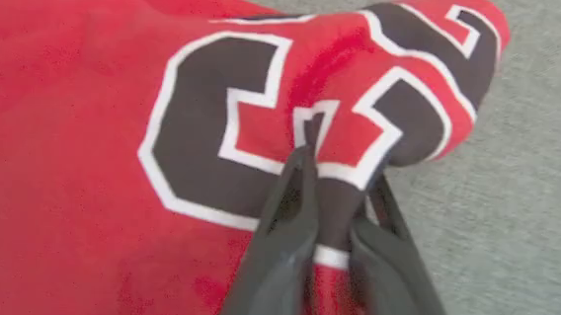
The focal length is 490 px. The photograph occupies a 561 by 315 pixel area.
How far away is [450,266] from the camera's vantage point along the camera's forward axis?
0.515 feet

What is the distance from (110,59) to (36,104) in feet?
0.090

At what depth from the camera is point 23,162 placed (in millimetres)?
145

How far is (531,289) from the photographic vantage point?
153mm

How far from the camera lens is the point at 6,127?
0.504 ft

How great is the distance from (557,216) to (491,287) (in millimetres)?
33

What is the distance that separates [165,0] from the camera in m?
0.174

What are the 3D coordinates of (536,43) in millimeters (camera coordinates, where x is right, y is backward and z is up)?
(95, -172, 42)

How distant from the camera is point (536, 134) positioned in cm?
16.4

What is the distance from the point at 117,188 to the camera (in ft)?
0.427

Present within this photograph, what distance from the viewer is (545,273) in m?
0.154

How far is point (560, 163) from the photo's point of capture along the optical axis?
0.160 meters

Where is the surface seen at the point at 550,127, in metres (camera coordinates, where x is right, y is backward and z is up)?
(0.094, -0.164, 0.010)

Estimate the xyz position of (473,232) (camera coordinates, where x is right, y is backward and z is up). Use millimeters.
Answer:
(64, -158, -25)
